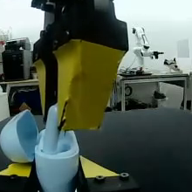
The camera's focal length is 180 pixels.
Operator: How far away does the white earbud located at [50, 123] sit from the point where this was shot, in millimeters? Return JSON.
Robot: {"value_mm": 99}
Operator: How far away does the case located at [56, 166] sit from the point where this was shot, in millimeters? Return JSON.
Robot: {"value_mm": 84}
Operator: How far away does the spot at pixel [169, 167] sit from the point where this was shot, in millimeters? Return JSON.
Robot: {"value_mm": 306}
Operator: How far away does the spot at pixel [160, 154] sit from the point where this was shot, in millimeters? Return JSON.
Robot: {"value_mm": 359}
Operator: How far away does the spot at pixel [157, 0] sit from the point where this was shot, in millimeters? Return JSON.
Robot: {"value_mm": 2949}
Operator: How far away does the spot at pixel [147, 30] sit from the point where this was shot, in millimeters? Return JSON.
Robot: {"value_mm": 3007}
